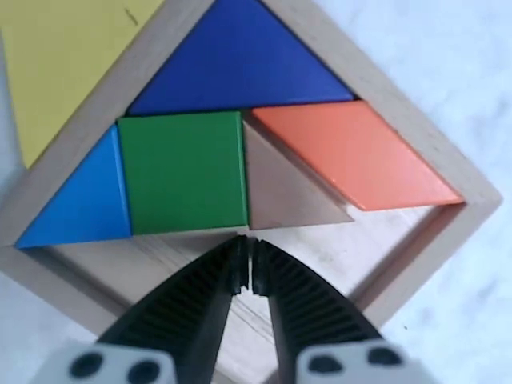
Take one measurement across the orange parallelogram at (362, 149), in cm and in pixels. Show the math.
True span ≈ 2.6 cm
Opposite edges: (331, 185), (386, 123)
Apparent span = √((386 - 331)² + (185 - 123)²) = 83 px
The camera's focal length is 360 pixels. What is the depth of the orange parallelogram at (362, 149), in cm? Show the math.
Depth = focal length · true span / apparent span = 360 · 2.6 / 83 = 11.3 cm
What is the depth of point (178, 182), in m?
0.11
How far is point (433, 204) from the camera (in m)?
0.12
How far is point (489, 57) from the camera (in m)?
0.12
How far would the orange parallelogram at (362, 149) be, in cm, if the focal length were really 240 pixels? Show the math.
Depth = focal length · true span / apparent span = 240 · 2.6 / 83 = 7.5 cm
